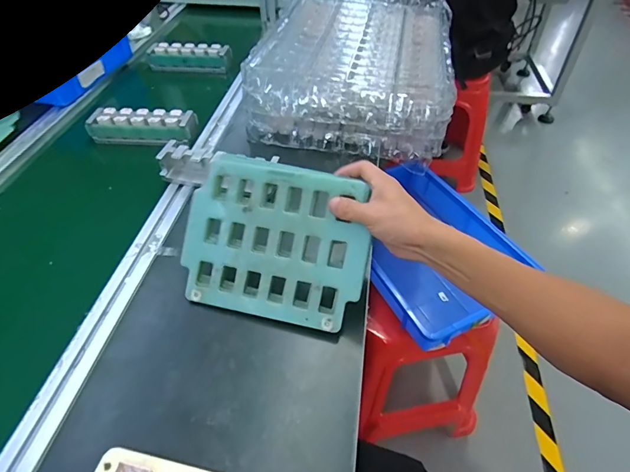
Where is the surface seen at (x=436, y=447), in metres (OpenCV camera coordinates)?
(0.314, 0.550, 1.050)

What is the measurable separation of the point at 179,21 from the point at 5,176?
3.241 ft

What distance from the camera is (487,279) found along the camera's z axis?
406 mm

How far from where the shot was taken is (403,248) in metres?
0.440

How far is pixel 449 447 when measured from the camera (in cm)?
106.2

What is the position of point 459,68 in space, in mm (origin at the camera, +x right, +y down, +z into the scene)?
(518, -601, 1447)

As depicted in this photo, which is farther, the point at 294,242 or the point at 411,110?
the point at 411,110

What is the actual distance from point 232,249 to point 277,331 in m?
0.116

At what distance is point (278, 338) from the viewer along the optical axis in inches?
18.46

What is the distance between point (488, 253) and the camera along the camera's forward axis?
40.6 centimetres

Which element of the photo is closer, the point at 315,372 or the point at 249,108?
the point at 315,372

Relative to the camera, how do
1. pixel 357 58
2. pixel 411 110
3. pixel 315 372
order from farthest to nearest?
1. pixel 357 58
2. pixel 411 110
3. pixel 315 372

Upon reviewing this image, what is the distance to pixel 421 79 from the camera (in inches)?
28.42

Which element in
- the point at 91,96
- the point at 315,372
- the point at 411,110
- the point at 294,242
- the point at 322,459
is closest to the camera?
the point at 322,459

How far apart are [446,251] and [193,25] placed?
141.2 cm

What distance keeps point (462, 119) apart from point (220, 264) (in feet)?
4.653

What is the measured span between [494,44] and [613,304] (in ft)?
4.073

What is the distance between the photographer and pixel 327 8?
0.953m

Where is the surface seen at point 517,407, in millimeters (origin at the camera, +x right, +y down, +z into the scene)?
(569, 482, 1136)

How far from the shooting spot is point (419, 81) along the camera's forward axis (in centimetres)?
71.9

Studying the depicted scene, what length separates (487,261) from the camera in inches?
15.93

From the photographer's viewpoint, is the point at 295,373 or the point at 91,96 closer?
the point at 295,373

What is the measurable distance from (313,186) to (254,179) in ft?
0.251
